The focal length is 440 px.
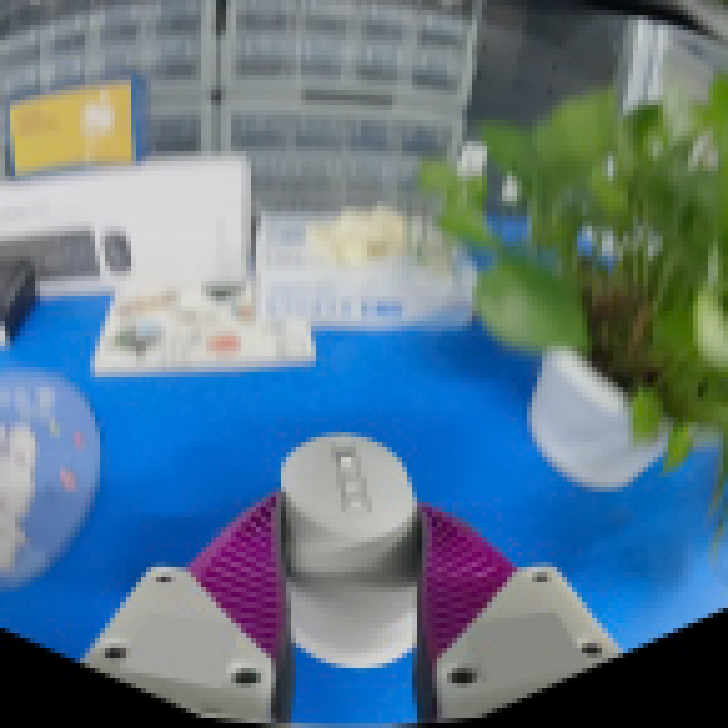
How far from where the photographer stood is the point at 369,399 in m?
0.365

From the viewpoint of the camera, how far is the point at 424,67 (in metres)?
0.399

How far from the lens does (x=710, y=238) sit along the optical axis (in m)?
0.168

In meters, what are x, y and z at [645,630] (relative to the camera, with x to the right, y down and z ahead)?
(0.206, 0.197, 0.218)

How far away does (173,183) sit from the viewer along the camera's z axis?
36.8cm

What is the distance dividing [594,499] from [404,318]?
25.2 cm

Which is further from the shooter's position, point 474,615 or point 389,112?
point 389,112

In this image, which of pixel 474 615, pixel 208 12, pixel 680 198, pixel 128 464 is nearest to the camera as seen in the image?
pixel 474 615

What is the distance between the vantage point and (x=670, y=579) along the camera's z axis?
9.75 inches

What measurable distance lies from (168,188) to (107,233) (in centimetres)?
8.4

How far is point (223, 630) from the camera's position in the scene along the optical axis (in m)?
0.078

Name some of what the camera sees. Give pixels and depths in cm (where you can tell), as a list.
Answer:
- mouse (348, 544): 12.2 cm
- potted plant (685, 238): 17.4 cm
- round clear disc (2, 469)
- blue mat (233, 454): 30.6 cm

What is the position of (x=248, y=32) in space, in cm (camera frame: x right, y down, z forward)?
(-11.2, -32.9, 33.4)

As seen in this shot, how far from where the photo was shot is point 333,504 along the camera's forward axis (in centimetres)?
13.1

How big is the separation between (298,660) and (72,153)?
0.456 m

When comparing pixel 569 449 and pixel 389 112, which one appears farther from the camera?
pixel 389 112

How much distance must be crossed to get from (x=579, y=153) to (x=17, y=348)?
20.23 inches

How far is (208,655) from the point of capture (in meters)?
0.069
